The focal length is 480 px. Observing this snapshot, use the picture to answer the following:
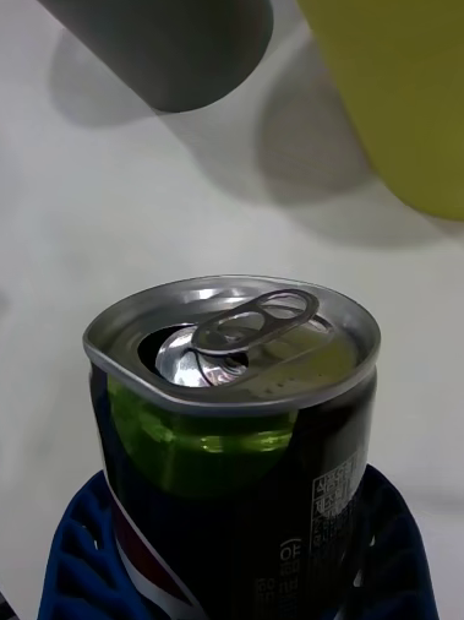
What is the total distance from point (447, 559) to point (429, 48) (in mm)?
261

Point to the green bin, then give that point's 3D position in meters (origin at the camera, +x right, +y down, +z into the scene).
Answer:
(422,60), at (0.072, -0.094, 0.178)

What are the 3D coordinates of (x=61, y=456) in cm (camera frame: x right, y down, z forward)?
(-13.9, 11.9, 39.2)

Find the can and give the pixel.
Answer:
[240, 452]

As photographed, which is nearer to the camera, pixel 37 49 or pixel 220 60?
pixel 220 60

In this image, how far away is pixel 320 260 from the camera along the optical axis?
354 millimetres

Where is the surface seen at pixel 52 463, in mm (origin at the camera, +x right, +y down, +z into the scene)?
(-148, 126, 394)

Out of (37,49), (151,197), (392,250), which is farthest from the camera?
(37,49)

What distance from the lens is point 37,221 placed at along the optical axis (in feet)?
1.597

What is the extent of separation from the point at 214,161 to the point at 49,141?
21.3 centimetres

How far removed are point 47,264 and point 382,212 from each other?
0.311 metres

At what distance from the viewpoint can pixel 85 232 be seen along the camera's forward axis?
45.6 centimetres

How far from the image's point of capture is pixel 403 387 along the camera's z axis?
1.007 feet

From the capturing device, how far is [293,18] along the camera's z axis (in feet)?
1.400

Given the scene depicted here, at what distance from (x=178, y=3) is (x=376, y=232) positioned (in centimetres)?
22.0

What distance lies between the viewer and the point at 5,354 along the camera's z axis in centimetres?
45.0

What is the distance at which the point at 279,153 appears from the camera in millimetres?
394

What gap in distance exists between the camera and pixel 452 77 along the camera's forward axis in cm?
18.3

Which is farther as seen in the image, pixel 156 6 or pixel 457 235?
pixel 156 6
